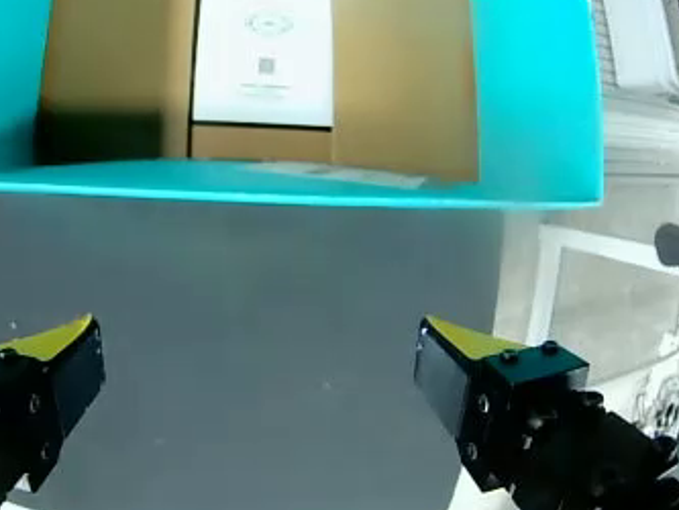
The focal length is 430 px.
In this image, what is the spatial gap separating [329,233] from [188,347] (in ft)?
0.52

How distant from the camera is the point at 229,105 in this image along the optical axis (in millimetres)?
319

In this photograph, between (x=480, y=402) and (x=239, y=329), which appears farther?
(x=239, y=329)

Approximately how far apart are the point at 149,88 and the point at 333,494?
43.9 cm

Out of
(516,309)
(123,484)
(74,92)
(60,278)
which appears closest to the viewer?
(74,92)

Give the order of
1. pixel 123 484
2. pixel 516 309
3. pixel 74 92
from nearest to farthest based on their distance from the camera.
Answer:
pixel 74 92
pixel 123 484
pixel 516 309

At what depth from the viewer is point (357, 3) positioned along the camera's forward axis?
318 millimetres

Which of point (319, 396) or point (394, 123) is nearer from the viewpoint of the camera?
point (394, 123)

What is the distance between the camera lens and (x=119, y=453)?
0.36m

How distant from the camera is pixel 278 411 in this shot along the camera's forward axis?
15.11 inches

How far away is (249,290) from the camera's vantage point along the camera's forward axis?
13.98 inches

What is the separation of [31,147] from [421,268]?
0.35 meters

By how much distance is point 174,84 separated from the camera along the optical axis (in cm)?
30.7

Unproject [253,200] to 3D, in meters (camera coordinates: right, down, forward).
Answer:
(-0.038, -0.024, 0.186)

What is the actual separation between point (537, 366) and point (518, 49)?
278 mm

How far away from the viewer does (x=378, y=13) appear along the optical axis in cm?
32.3

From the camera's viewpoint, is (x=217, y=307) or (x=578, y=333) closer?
(x=217, y=307)

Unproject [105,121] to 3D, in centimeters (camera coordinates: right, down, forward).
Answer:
(-18.9, -10.5, 30.0)

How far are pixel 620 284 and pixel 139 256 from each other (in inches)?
63.47

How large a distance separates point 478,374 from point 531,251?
50.66 inches

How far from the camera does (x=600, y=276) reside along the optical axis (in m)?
1.34

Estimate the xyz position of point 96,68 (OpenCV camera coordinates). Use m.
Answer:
(-0.198, -0.150, 0.289)

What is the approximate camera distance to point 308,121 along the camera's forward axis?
13.15 inches
